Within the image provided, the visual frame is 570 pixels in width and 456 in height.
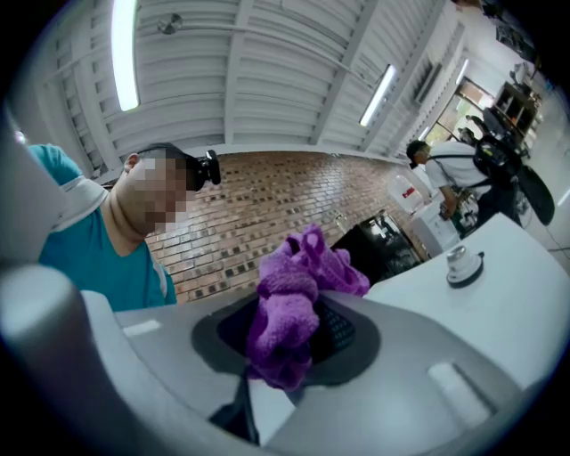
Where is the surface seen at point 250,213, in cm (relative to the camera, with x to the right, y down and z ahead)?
(-28.2, -7.4, 100.9)

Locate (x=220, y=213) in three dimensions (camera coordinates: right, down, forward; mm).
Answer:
(-499, -71, 937)

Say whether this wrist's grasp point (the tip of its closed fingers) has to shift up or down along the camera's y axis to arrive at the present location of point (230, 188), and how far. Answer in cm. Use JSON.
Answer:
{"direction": "up", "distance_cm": 35.5}

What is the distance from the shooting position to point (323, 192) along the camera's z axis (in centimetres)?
139.2

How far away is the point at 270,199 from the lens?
1135mm

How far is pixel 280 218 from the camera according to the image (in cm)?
104.9

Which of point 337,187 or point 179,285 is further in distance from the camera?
point 337,187

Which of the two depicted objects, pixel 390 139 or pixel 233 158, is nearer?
pixel 233 158

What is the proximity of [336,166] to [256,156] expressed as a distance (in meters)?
1.19

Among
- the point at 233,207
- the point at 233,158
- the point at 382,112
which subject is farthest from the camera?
the point at 382,112

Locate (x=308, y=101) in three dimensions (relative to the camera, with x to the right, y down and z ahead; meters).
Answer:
(0.326, -1.879, 1.636)

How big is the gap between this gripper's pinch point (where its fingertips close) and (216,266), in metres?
0.78

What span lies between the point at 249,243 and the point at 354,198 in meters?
1.31

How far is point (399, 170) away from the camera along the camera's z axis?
10.631 feet

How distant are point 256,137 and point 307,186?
1.25 m

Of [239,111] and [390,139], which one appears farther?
[390,139]

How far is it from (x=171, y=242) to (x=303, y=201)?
43.01 inches

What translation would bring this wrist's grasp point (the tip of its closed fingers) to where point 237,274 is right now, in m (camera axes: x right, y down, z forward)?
(-0.289, 0.254, 0.631)

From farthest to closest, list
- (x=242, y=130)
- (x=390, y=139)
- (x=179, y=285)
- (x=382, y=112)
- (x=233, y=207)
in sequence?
(x=390, y=139) → (x=382, y=112) → (x=242, y=130) → (x=233, y=207) → (x=179, y=285)

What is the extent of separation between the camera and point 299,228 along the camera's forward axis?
1043 mm

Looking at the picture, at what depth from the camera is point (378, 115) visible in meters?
2.29

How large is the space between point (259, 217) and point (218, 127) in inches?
59.43

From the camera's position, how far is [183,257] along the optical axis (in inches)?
27.23

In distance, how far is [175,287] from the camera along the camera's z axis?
588 mm

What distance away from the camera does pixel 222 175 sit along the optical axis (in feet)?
3.83

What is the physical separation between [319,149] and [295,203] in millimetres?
1515

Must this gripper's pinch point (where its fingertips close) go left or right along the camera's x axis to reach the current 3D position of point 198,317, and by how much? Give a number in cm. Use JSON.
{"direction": "left", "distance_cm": 3.8}
